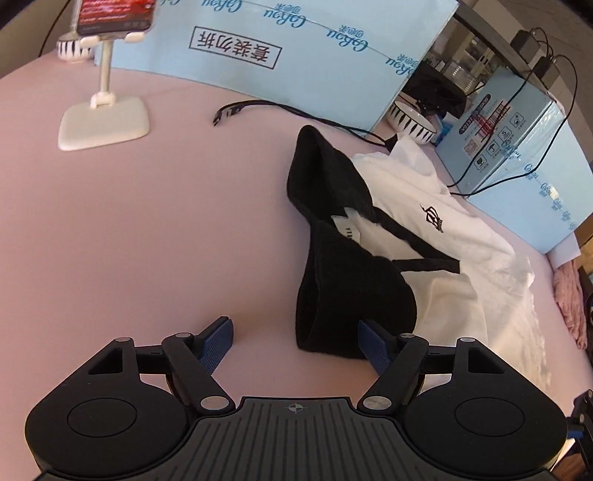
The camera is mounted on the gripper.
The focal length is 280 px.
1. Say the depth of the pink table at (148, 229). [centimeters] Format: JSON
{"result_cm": 17.3}
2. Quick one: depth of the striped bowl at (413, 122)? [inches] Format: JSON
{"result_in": 17.7}
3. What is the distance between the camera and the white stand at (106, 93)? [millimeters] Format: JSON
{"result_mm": 205}
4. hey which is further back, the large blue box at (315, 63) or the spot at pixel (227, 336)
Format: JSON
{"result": "large blue box at (315, 63)"}
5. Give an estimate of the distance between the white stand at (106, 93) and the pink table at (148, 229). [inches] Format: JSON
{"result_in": 7.4}
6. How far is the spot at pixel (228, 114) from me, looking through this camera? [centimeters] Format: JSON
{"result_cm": 29.0}
